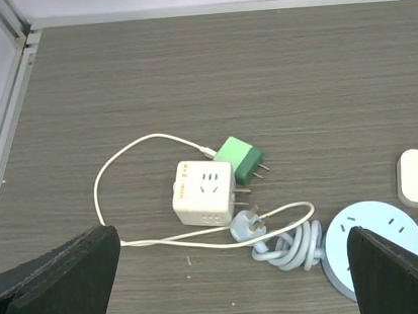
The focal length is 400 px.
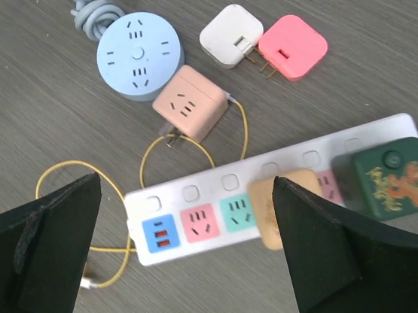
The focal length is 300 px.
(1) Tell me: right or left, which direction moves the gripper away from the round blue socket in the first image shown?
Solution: Left
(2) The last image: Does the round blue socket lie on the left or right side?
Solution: Left
